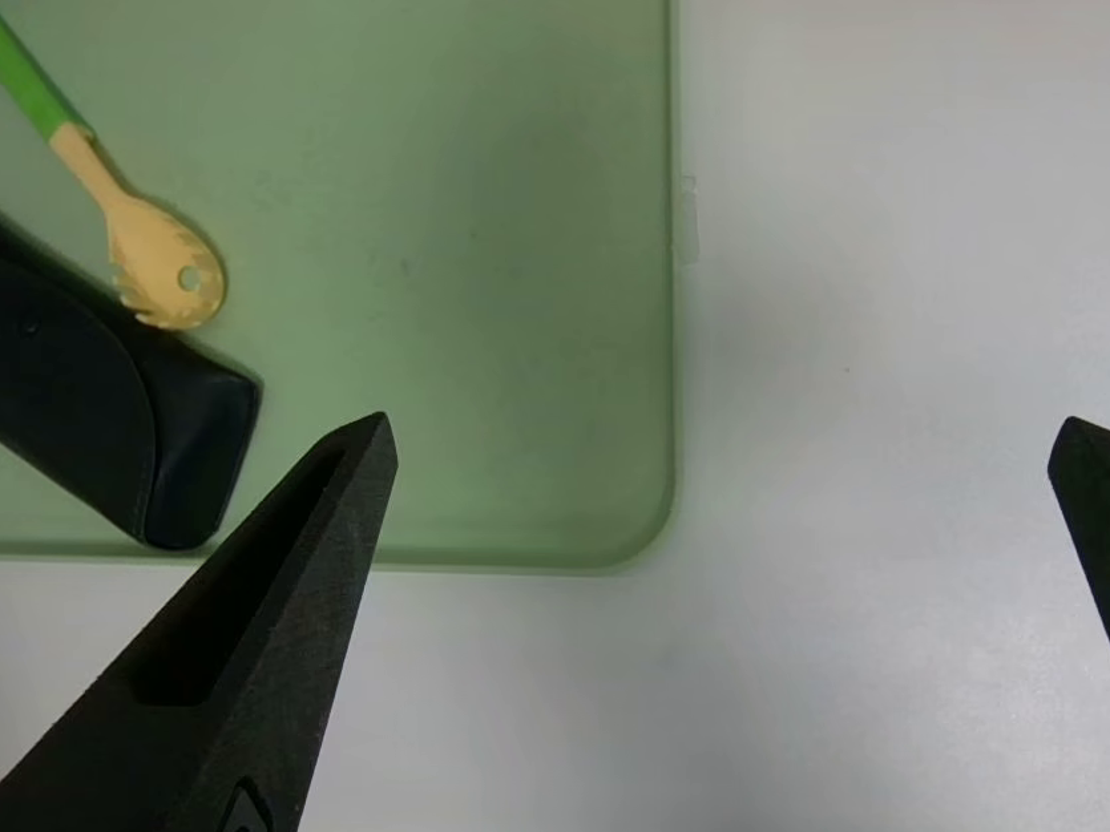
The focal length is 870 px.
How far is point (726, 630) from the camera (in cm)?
31.2
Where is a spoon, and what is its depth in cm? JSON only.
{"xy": [168, 267], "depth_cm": 33.6}
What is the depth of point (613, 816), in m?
0.325
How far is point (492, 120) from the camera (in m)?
0.316
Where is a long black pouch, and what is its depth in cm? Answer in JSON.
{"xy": [85, 387], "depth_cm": 31.9}
